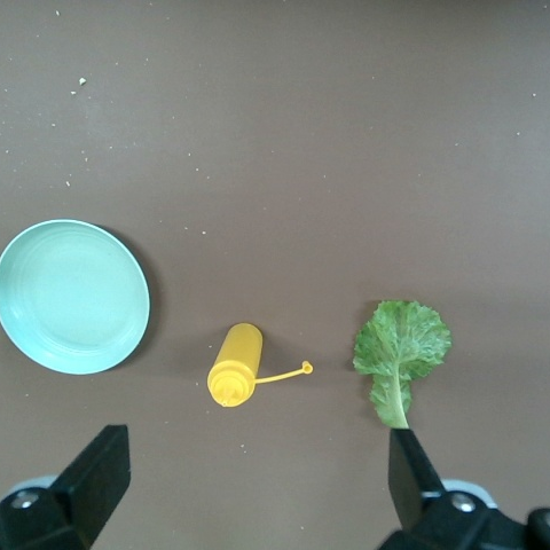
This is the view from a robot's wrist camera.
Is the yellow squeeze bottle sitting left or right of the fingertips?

left

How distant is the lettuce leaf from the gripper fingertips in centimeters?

42.1 centimetres

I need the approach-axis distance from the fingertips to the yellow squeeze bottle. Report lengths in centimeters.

25.6 centimetres

